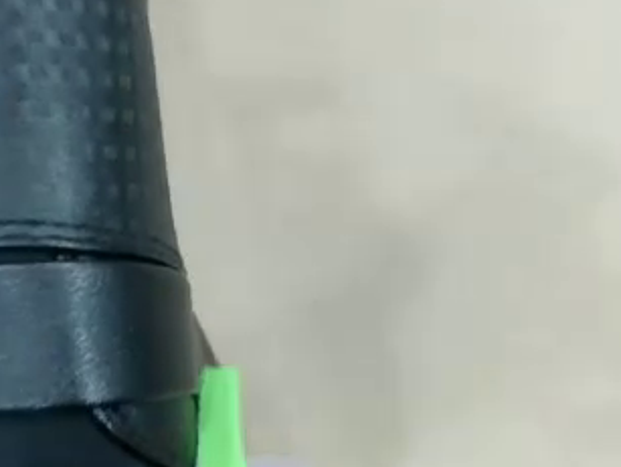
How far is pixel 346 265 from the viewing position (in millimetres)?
365

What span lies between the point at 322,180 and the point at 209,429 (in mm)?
245

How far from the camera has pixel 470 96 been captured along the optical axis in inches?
14.47

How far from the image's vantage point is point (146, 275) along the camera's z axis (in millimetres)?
110

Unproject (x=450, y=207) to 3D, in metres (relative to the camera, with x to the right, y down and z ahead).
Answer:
(0.071, -0.013, 0.370)

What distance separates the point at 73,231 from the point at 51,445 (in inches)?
1.23

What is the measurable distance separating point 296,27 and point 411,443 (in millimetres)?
222

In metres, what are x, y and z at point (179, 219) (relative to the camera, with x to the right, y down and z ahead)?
(-0.064, -0.007, 0.353)

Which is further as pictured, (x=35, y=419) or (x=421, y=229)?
(x=421, y=229)

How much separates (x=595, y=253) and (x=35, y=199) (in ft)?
1.135

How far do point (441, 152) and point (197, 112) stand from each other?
12.4 centimetres

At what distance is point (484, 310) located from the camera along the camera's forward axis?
0.377 meters

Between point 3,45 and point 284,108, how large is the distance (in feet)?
0.858

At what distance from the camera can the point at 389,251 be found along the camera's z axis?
14.48 inches

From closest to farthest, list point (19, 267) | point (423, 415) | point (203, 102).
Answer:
point (19, 267) < point (203, 102) < point (423, 415)

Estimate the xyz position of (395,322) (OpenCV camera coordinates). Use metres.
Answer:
(0.044, 0.045, 0.371)

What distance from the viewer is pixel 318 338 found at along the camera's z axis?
0.366 m

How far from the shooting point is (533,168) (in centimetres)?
37.5

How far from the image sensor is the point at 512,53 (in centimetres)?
36.9

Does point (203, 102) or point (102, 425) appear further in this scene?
point (203, 102)

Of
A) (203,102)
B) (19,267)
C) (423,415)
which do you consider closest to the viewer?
(19,267)

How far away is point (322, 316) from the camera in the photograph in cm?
36.6

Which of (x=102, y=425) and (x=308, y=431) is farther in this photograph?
(x=308, y=431)
